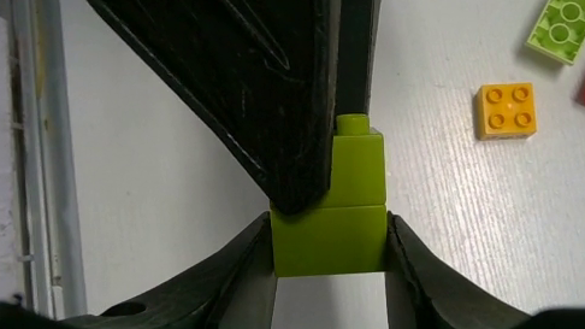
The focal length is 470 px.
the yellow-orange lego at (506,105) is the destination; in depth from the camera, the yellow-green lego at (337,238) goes farther
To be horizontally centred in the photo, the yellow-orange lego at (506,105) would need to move left.
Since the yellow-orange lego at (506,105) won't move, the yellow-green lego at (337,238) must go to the right in the image to meet it.
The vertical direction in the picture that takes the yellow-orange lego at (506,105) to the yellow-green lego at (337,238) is down.
